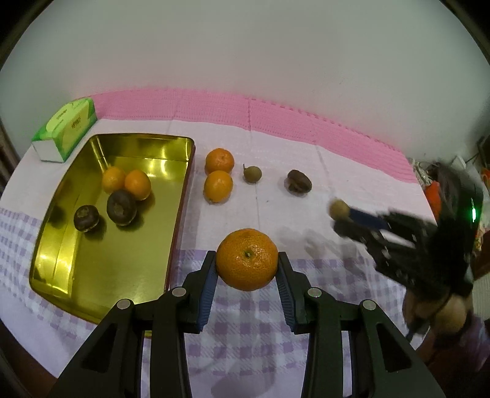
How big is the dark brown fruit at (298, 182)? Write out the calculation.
True size ≈ 3.6 cm
Endpoints: (292, 193), (304, 173)
Size in the image = sqrt((304 - 292)^2 + (193 - 173)^2) = 23 px
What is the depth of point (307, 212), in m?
0.269
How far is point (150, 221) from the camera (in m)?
0.207
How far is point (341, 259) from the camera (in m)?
0.238
